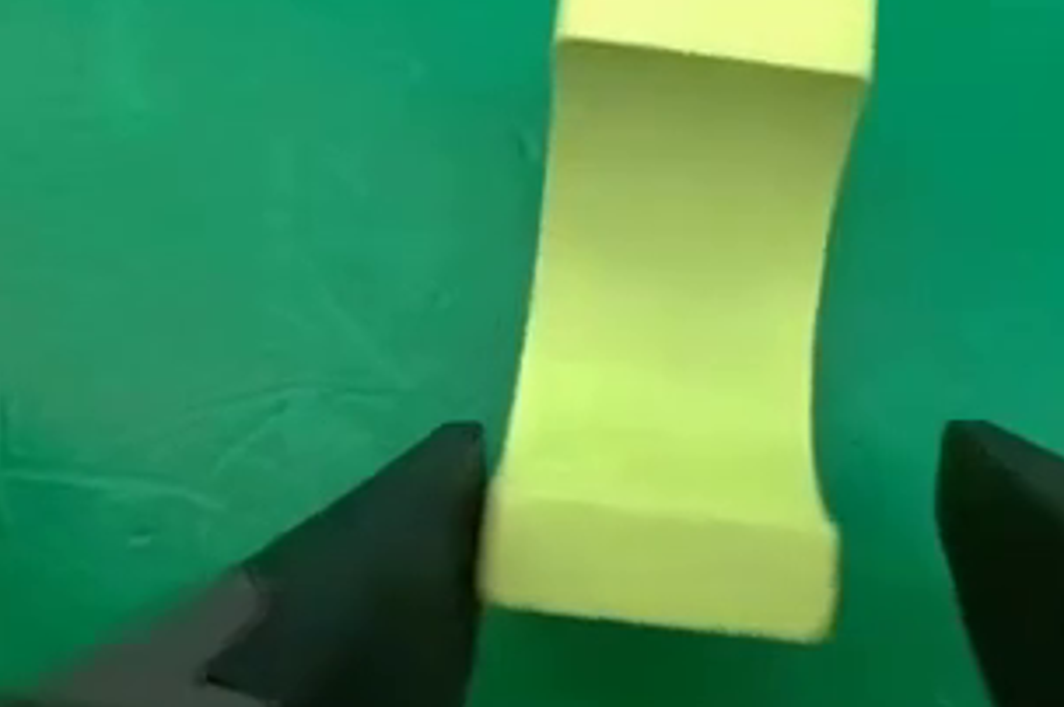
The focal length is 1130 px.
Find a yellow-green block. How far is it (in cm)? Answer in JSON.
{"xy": [656, 498], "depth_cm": 9.5}
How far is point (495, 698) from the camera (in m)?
0.12
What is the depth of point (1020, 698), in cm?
8.8
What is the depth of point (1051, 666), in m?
0.08
